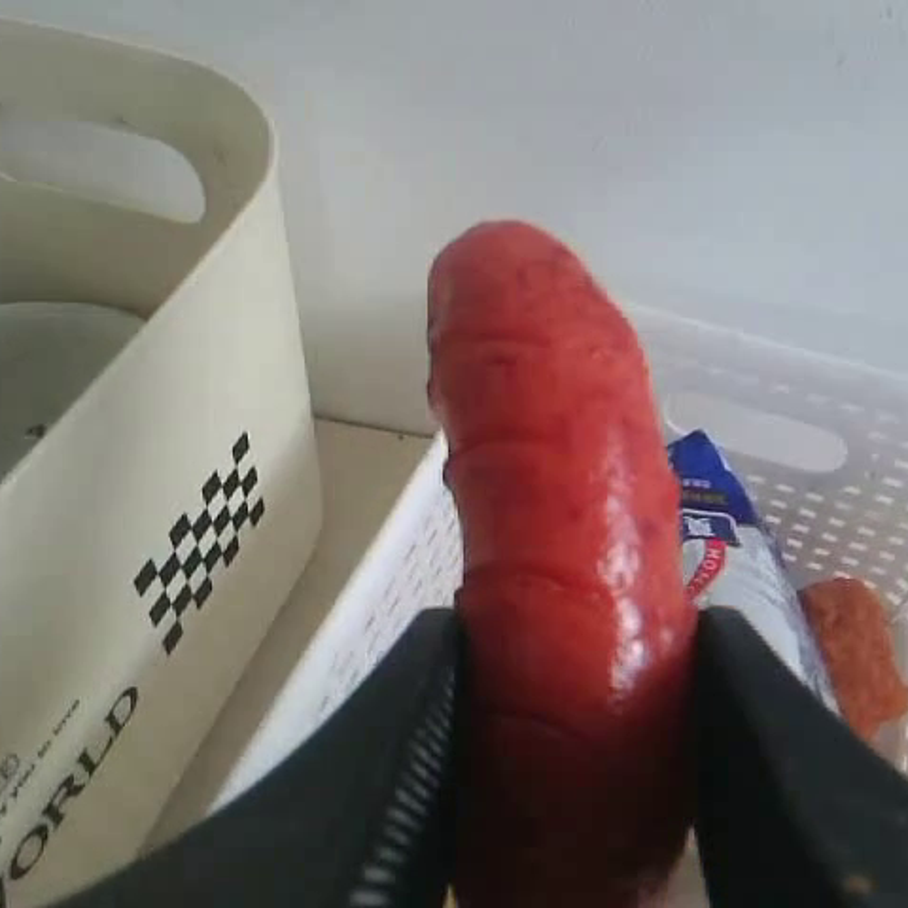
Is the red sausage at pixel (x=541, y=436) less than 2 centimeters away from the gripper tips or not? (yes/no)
no
